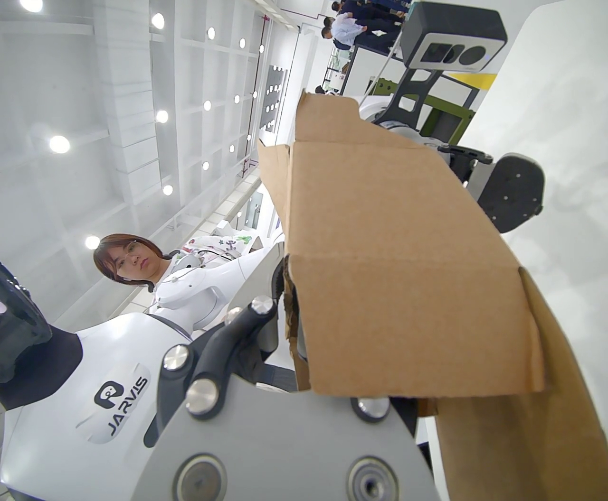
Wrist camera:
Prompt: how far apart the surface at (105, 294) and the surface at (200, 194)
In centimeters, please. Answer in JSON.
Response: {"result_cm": 323.4}

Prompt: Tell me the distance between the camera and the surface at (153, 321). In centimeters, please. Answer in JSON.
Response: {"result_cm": 39.3}

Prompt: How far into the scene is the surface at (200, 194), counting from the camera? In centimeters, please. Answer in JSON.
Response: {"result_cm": 612.9}

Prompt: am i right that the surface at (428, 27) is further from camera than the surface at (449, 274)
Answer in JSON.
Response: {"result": true}

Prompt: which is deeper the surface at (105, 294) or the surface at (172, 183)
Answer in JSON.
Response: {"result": "surface at (172, 183)"}

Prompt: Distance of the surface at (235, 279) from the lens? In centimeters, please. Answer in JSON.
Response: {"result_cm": 52.9}

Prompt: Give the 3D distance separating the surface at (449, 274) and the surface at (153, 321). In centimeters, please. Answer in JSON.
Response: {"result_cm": 47.3}

